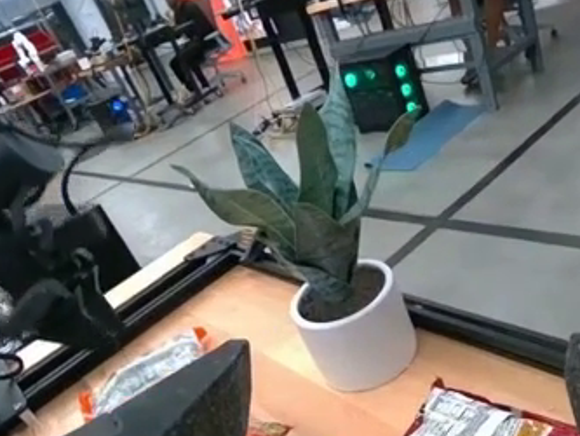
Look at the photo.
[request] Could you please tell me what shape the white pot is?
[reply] The white pot is round, like a short cylinder.
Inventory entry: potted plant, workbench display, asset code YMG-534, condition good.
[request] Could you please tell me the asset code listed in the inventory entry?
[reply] The asset code listed is YMG-534.
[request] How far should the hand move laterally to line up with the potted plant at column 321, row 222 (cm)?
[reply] left 3.4 cm
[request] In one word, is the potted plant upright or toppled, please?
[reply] Upright
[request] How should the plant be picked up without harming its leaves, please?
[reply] Grip the pot, not the leaves.
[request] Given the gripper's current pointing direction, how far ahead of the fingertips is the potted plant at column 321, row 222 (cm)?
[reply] about 29.9 cm
